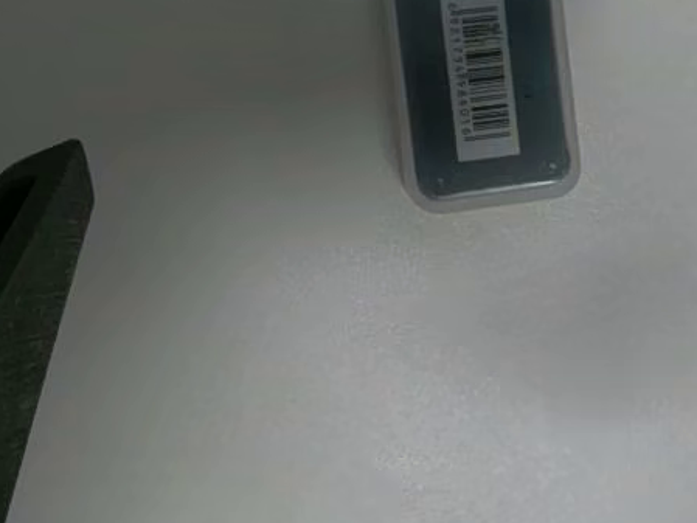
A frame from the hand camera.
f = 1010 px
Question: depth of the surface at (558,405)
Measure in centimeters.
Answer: About 23.1cm.

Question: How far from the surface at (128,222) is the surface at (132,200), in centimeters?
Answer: ~0.5cm

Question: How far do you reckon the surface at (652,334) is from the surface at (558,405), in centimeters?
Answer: I'd say 2.7cm.

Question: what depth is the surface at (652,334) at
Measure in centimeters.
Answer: It's about 23.0cm away.

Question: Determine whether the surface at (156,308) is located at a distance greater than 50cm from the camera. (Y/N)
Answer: N

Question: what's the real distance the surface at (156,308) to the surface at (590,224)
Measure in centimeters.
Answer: About 9.8cm.

